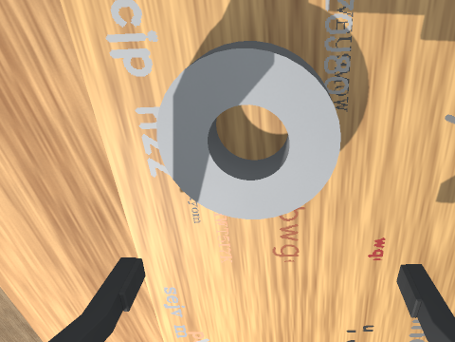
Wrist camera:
With respect to the gripper tips, the lateral displacement of the roll of tape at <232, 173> is 1.6 cm to the left.
Relative to the jaws, the side-to-side position of the surface at <283, 237> is 0.6 cm to the right.
The along-axis distance from the fingertips to the roll of tape works out to 1.6 cm.
